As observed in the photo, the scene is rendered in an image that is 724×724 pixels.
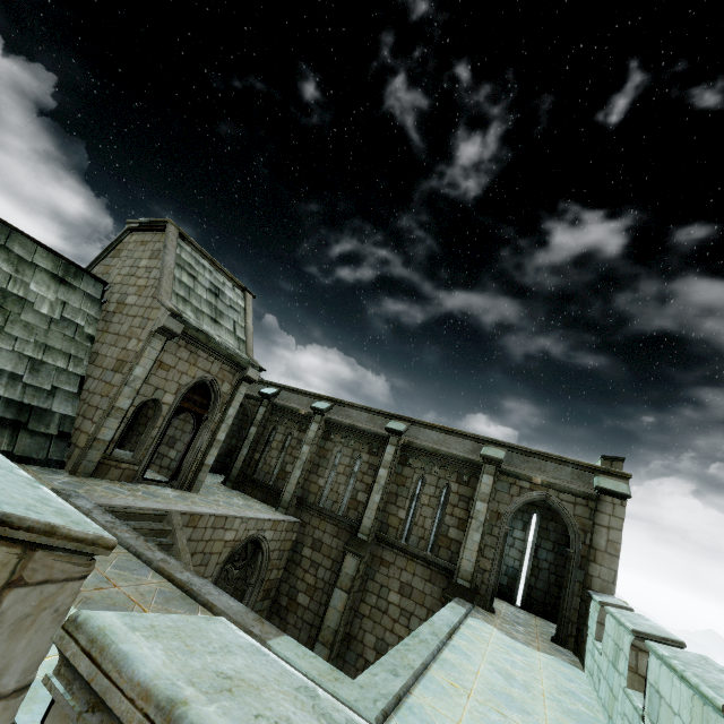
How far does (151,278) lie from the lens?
38.4ft

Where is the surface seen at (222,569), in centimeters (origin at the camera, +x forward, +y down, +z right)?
(1134, 650, -437)

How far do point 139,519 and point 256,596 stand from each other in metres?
6.49

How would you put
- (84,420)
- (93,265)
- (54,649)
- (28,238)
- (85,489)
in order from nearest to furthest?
1. (54,649)
2. (85,489)
3. (84,420)
4. (28,238)
5. (93,265)

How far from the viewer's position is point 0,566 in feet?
4.98

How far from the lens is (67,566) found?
1.73m

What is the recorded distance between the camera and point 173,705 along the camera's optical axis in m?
0.82

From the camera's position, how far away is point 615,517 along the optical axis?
416 inches

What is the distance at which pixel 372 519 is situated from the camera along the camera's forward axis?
43.9 feet

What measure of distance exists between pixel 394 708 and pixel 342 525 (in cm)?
995

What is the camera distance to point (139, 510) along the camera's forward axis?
8.70m

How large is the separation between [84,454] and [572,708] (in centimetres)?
1187

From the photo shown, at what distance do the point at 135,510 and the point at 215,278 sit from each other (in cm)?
886

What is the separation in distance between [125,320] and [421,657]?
11.6 meters

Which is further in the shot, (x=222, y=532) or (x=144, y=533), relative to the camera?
(x=222, y=532)

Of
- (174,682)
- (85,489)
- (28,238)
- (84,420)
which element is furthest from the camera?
(28,238)

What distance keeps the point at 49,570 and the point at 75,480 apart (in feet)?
30.8

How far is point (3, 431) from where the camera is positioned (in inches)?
337

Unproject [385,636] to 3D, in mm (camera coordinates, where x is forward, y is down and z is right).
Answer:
(12023, 9112, 770)

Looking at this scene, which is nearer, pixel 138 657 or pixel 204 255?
pixel 138 657

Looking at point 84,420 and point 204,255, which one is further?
point 204,255

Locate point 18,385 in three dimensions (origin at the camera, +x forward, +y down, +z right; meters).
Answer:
(9.16, 0.59, -8.69)

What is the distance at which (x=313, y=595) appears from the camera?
44.0ft
